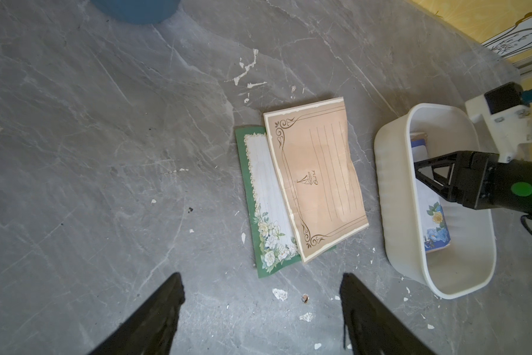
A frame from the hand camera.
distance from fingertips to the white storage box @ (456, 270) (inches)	14.8
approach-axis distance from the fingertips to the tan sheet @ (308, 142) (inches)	7.8
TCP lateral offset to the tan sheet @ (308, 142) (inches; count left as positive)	-2.6
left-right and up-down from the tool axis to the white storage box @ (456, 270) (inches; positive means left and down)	(-11.9, 6.9)
